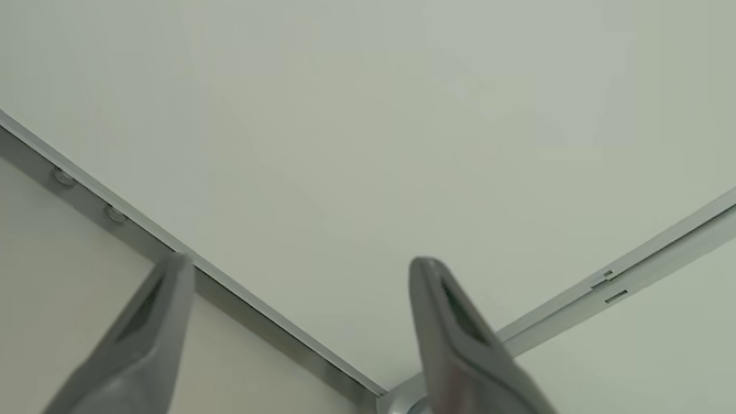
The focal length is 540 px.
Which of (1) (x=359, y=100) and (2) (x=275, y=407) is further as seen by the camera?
(2) (x=275, y=407)

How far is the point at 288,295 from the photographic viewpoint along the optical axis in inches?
34.17

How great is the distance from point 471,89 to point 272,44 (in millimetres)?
259

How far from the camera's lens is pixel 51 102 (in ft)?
2.250

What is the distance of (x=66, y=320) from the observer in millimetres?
654

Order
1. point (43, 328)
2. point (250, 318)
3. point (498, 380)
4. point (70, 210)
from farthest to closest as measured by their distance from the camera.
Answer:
1. point (250, 318)
2. point (70, 210)
3. point (43, 328)
4. point (498, 380)

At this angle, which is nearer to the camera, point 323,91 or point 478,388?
point 478,388

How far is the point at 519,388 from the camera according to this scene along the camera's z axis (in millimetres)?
81

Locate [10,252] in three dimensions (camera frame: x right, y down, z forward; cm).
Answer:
(-48.0, 5.6, 65.3)

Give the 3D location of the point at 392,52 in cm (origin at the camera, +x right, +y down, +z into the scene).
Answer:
(2.8, -18.9, 70.1)

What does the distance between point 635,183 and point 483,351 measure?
81.2cm

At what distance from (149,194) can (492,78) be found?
1.625 feet

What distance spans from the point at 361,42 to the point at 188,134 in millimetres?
257

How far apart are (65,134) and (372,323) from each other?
562 millimetres

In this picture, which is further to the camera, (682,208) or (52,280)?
(682,208)

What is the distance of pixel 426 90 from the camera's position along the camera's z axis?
28.67 inches

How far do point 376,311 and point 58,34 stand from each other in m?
0.616

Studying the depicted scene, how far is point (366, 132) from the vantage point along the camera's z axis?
2.457 ft

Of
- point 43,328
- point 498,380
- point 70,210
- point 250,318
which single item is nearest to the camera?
point 498,380

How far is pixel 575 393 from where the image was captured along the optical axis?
1026 mm

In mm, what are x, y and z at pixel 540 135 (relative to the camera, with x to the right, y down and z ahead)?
(229, -92, 772)

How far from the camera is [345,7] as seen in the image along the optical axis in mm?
669

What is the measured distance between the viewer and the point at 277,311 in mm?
883
